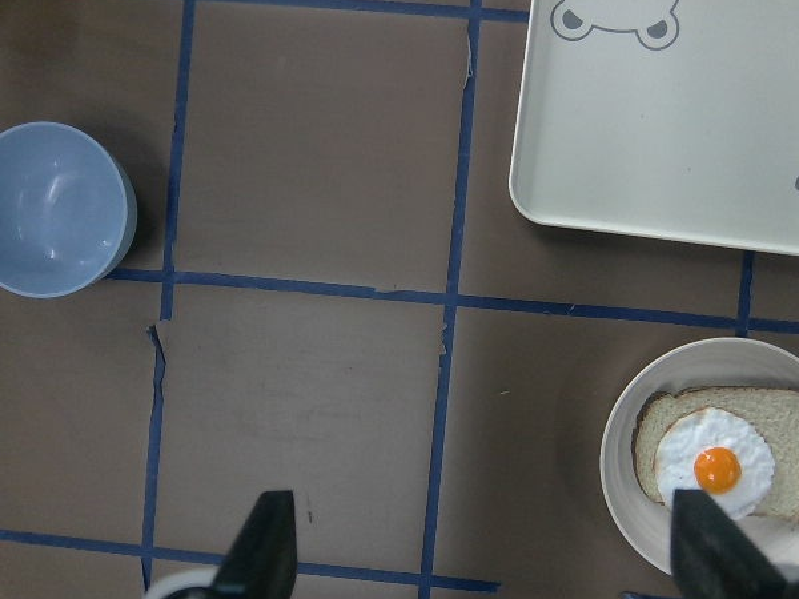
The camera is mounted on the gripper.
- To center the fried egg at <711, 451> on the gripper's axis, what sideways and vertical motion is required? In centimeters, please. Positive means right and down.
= [20.5, 10.9]
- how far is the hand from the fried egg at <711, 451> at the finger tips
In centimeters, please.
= 38.9
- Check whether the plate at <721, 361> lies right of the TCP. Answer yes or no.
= Yes.
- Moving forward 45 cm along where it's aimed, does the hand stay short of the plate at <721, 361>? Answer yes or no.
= No.
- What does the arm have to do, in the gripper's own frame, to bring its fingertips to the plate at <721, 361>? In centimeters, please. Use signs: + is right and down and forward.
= [22.0, 4.2, 33.7]
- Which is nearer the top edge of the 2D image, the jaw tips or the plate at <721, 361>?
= The plate at <721, 361>.
